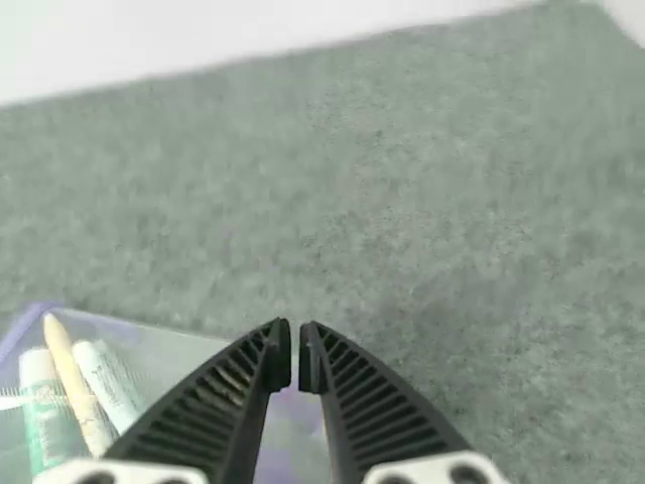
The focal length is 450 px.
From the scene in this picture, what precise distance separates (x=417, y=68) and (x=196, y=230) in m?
0.27

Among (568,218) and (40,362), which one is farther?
(568,218)

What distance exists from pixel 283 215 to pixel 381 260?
0.271 ft

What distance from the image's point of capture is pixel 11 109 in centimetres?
42.2

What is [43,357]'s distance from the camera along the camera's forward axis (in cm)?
27.1

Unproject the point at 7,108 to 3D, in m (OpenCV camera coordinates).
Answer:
(-0.304, -0.125, 0.423)

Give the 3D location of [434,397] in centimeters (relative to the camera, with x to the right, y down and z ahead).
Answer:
(5.9, 8.9, 26.2)

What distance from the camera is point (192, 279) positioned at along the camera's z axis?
311 mm

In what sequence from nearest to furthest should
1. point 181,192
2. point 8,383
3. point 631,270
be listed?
point 8,383 → point 631,270 → point 181,192

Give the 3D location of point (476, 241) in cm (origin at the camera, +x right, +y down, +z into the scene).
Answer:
(10.3, -0.1, 32.6)

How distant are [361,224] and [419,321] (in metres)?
0.09

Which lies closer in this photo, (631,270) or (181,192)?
(631,270)

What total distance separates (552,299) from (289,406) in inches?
7.16

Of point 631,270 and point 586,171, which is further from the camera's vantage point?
point 586,171

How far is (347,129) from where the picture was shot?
399mm

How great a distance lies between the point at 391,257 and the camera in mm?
319

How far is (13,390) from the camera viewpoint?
0.26 meters

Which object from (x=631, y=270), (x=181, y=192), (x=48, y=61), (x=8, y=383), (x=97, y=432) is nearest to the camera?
(x=97, y=432)

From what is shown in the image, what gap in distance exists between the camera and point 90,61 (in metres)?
0.43

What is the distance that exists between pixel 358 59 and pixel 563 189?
235 mm

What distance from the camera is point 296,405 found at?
26.0 centimetres

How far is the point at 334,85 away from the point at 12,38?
283 millimetres

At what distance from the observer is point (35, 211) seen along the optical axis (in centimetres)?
34.9
